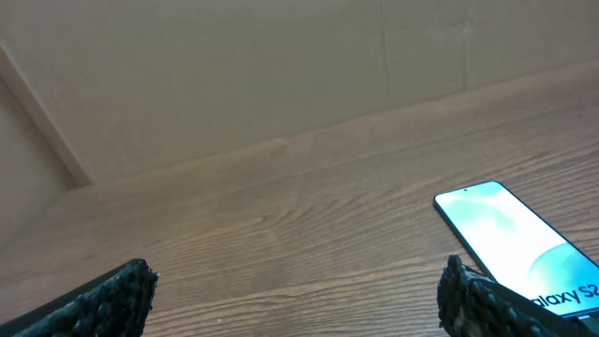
gripper advance to level with the phone	0.130 metres
the phone L/R	right
